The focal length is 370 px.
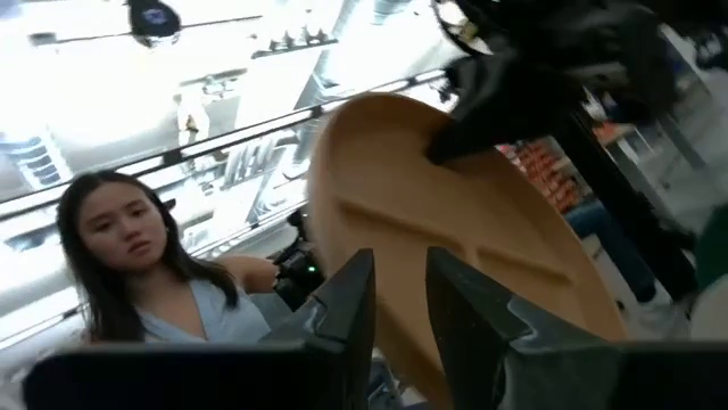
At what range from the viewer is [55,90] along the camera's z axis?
2.292 metres

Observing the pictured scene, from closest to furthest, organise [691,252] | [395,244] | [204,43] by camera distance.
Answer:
[395,244] < [691,252] < [204,43]

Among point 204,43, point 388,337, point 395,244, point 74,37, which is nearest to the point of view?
point 388,337

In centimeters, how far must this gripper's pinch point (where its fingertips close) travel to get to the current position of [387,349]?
3.1

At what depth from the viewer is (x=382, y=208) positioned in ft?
0.573

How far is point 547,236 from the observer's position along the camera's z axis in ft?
0.793

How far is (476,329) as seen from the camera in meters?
0.071

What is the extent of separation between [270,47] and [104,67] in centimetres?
118.3

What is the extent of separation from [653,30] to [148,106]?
3.220 meters

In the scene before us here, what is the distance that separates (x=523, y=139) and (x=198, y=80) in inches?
122.67

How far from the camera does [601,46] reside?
0.601 ft

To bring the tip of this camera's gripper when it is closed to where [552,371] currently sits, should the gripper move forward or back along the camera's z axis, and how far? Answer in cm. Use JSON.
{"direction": "back", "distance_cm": 6.1}

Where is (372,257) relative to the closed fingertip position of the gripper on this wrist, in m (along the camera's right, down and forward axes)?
(-0.008, -0.004, -0.011)

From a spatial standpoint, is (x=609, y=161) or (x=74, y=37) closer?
(x=609, y=161)

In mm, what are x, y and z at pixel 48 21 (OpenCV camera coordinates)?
(-1731, -1003, 2019)

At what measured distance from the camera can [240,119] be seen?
3409mm

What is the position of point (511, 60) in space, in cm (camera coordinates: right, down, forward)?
(9.0, -8.7, 22.5)

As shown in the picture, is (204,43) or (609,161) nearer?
(609,161)

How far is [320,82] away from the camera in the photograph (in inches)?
142.26

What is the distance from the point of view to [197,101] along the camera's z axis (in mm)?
3024

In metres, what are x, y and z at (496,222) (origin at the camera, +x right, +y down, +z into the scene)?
(0.083, 0.012, 0.230)

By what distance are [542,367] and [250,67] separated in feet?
10.974

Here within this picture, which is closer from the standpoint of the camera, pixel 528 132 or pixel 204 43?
pixel 528 132

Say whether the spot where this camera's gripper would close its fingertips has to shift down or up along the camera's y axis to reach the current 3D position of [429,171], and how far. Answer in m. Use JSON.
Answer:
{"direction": "up", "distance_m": 0.038}

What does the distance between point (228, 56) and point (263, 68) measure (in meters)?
0.330

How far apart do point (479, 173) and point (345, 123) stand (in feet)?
0.353

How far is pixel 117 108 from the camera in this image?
2.642 m
